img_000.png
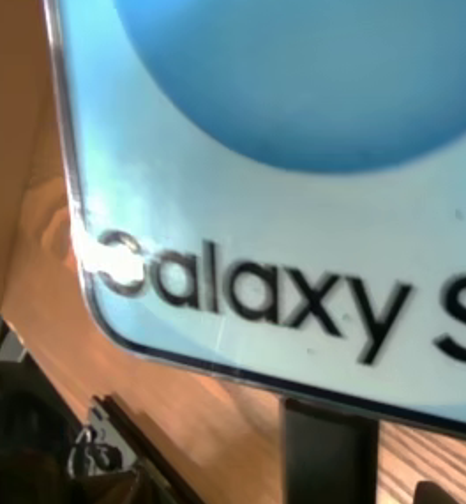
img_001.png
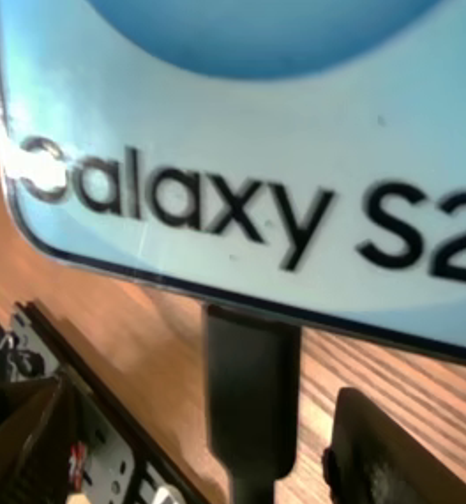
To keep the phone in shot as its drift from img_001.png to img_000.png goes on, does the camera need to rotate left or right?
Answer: right
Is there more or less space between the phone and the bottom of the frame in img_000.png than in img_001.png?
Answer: less
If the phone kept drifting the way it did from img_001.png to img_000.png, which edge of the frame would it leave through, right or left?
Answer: right
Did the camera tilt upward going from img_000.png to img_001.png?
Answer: no
